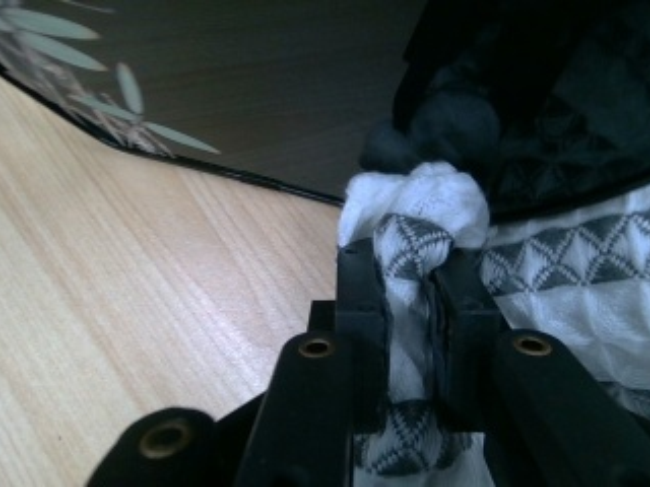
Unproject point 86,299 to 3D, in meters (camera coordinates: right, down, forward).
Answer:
(-0.070, 0.016, 0.135)

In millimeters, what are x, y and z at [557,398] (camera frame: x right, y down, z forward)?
(30, 20, 54)

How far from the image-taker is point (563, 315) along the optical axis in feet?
0.276

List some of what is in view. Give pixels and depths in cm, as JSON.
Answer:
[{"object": "patterned cloth", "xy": [638, 295], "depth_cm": 7.4}]

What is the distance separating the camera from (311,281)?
124 millimetres

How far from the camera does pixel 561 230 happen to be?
9.3cm

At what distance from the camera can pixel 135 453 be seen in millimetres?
54

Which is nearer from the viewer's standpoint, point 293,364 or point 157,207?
point 293,364

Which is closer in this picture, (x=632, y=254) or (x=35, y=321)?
(x=632, y=254)

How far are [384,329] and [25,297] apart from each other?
4.65 inches

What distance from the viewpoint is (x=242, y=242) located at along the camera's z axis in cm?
13.0

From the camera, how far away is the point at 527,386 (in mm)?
57

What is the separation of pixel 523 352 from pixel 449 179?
0.036 metres

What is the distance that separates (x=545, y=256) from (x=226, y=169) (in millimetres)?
89

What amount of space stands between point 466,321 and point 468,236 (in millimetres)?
25

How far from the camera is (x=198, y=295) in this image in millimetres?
129

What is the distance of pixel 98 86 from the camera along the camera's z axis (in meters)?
0.112

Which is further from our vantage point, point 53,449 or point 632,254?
point 53,449
